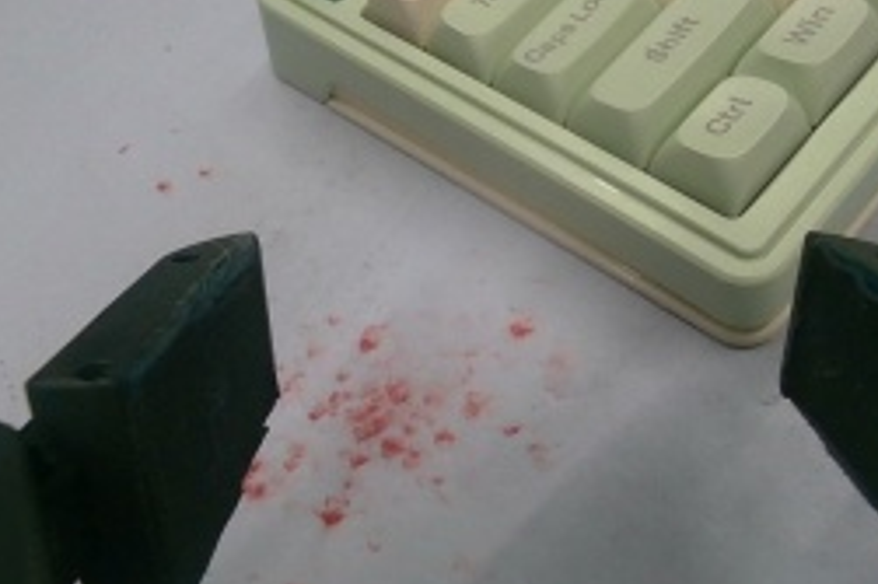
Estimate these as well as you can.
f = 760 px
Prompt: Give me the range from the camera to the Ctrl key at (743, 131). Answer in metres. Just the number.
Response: 0.123

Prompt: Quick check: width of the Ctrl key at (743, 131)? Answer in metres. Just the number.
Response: 0.023

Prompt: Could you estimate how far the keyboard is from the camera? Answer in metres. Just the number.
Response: 0.131

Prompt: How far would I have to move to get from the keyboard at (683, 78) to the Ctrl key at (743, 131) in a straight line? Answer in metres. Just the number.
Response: 0.016

